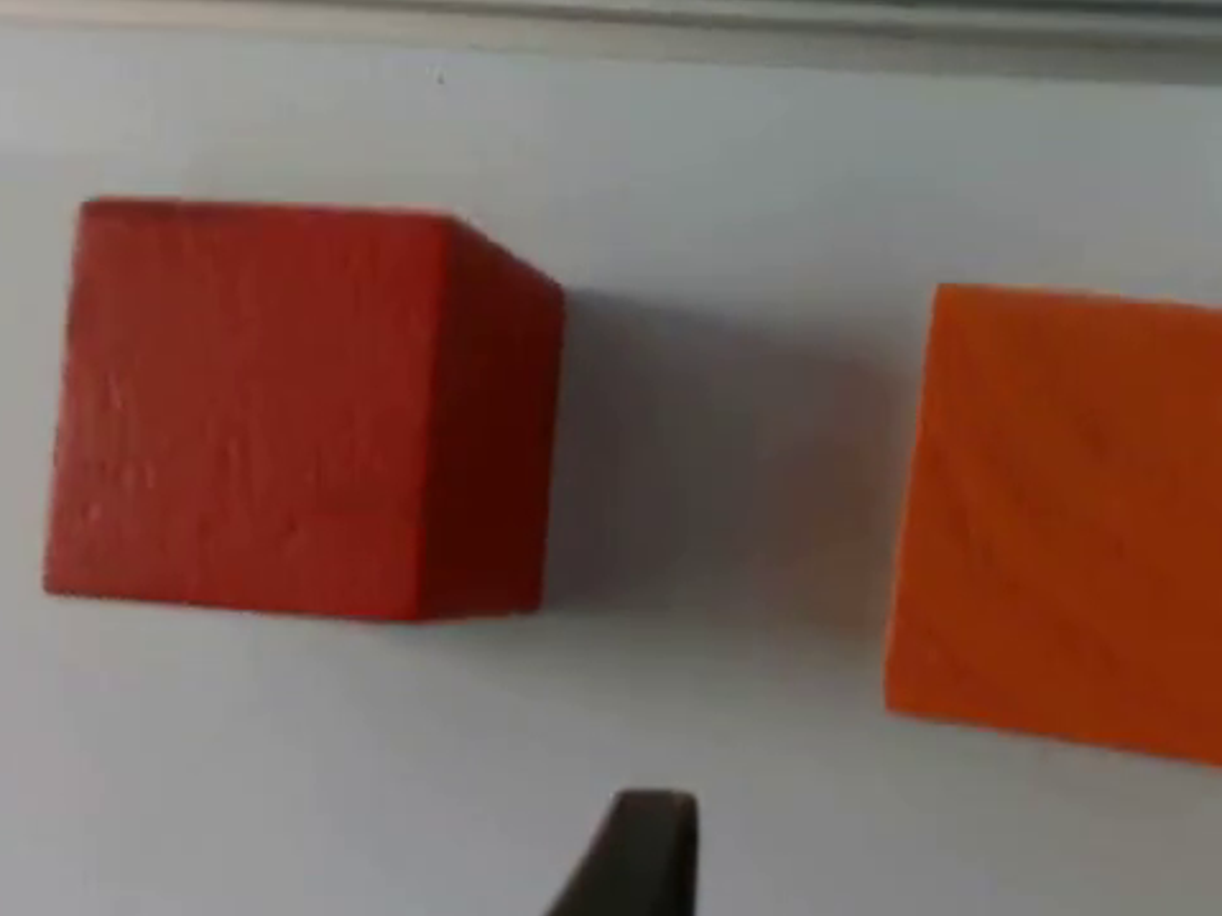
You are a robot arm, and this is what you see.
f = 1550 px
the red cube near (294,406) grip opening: 69 millimetres.
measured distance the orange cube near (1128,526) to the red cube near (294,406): 102 millimetres.
